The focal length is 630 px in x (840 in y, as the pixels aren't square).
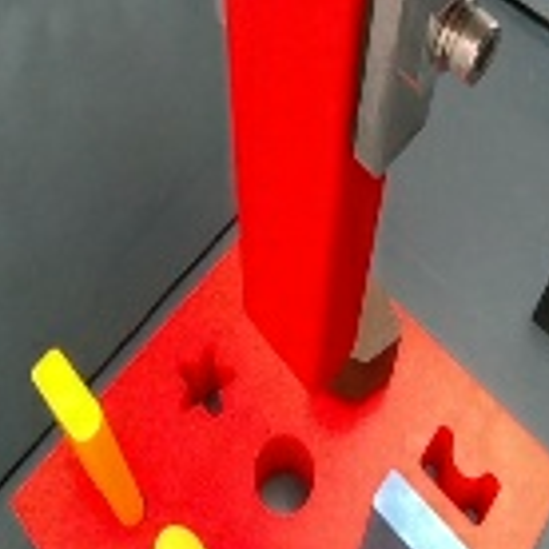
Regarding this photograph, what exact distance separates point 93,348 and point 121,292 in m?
0.035

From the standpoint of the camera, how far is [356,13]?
0.382ft

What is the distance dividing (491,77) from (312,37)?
0.486 meters

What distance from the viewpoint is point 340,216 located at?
168 millimetres

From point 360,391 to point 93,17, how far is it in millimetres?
262

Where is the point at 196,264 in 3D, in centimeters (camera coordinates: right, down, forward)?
(-6.0, -0.7, 48.8)

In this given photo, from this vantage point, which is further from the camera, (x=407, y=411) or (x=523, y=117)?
(x=523, y=117)

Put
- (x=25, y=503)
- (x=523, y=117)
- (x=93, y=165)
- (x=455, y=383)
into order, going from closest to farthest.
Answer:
(x=25, y=503), (x=455, y=383), (x=93, y=165), (x=523, y=117)

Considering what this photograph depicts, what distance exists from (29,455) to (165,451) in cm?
11.4

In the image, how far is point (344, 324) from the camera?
0.215m

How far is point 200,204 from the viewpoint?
0.479 meters

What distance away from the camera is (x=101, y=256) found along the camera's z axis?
1.447ft

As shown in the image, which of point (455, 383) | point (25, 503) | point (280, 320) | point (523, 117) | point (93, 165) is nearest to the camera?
point (280, 320)

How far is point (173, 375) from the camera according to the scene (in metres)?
0.398

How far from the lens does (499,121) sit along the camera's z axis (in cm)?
54.4

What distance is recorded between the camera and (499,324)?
46.4 cm

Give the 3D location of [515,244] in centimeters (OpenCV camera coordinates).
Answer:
(19.0, -1.8, 49.2)

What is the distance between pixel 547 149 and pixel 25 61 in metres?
0.421

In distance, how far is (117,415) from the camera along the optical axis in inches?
15.29

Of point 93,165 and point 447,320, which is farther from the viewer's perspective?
point 447,320

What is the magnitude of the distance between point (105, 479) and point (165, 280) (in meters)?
0.172

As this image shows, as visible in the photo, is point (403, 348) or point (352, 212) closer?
point (352, 212)

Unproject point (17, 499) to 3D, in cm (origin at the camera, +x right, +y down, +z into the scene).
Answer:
(-14.8, 9.7, 36.9)
